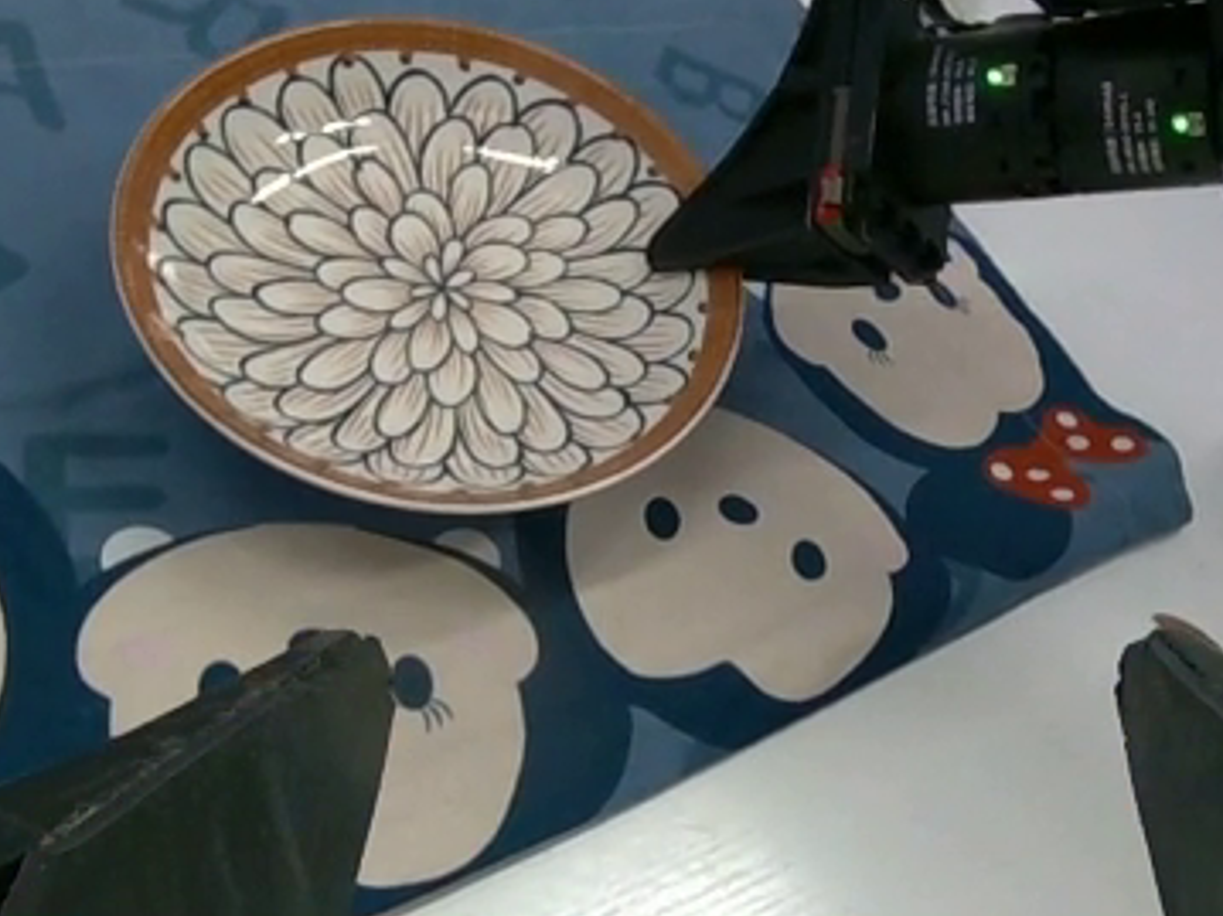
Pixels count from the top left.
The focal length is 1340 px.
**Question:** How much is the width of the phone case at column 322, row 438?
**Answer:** not in view

